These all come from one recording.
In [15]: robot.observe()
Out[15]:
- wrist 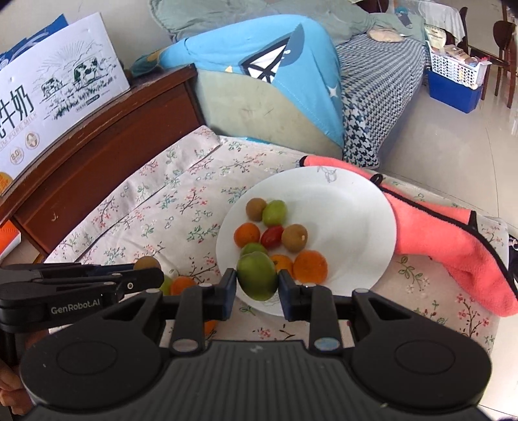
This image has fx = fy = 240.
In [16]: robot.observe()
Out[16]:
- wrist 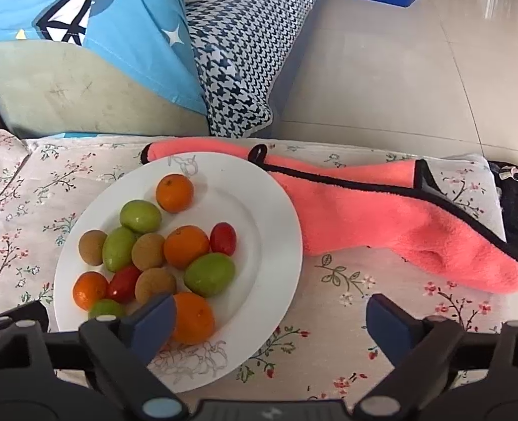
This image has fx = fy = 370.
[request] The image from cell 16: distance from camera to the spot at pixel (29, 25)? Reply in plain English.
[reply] Around 32.0 centimetres.
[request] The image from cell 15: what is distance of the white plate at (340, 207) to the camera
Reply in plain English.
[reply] Looks like 28.0 centimetres.
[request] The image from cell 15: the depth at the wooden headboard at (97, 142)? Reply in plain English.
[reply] Its depth is about 35.4 centimetres.
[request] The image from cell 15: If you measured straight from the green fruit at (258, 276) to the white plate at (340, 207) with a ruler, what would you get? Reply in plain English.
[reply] Somewhere around 18.4 centimetres.
